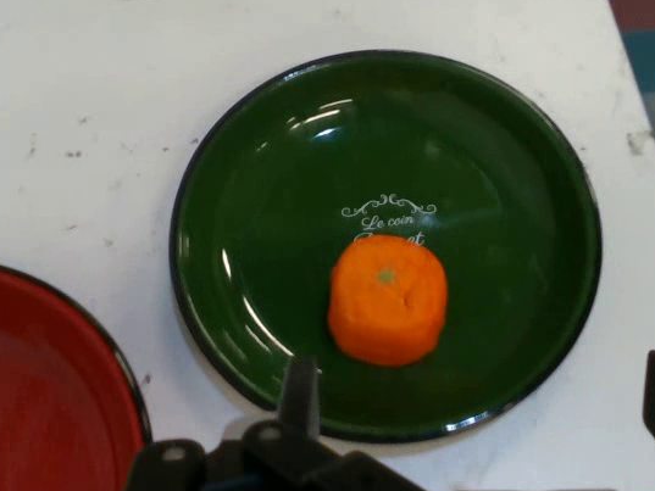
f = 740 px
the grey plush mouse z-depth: Not in the image
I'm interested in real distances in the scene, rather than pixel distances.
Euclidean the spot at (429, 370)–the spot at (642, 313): 11.9 cm
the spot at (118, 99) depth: 46.9 cm
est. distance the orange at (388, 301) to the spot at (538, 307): 8.9 cm
